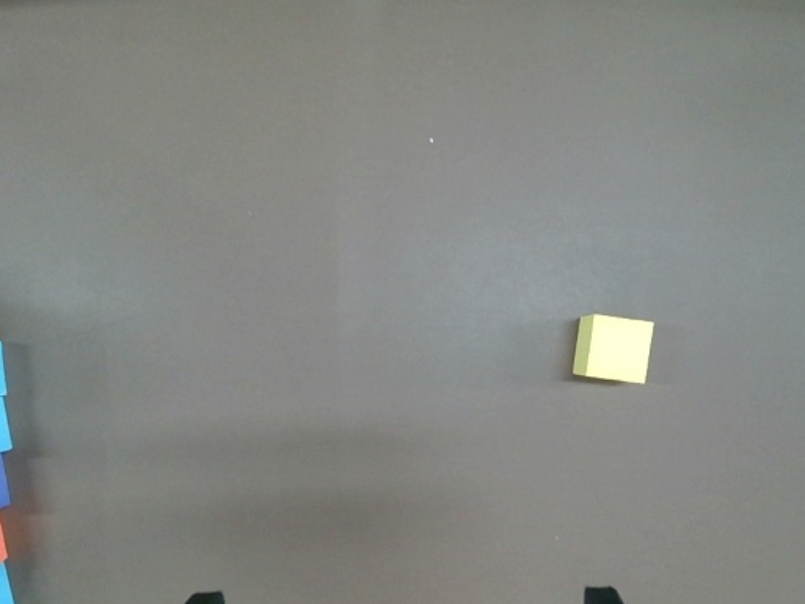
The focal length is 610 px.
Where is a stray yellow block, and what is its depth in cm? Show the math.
Pixel: (615, 345)
Endpoints: (609, 378), (617, 318)
Size in the image = sqrt((617 - 609)**2 + (378 - 318)**2) = 61 px
Real size ~ 6.0 cm
Depth = focal length * real size / size in the image = 610 * 6.0 / 61 = 60.0 cm
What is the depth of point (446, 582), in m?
0.672
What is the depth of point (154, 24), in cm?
62.1
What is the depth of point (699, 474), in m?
0.667
